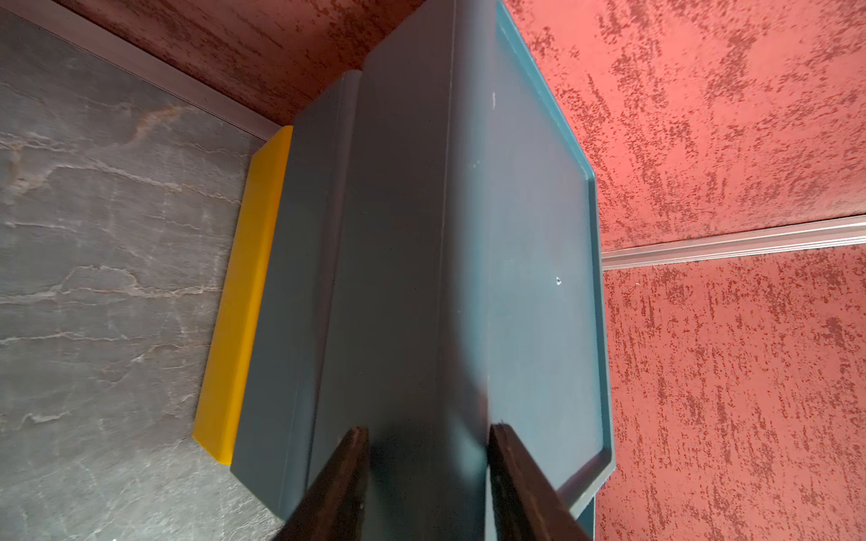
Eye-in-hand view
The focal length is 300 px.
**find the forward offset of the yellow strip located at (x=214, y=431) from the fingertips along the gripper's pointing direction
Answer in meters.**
0.056 m

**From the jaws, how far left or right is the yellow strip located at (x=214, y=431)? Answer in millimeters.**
left 125 mm

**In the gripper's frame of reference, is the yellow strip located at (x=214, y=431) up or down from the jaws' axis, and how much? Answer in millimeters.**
down 71 mm

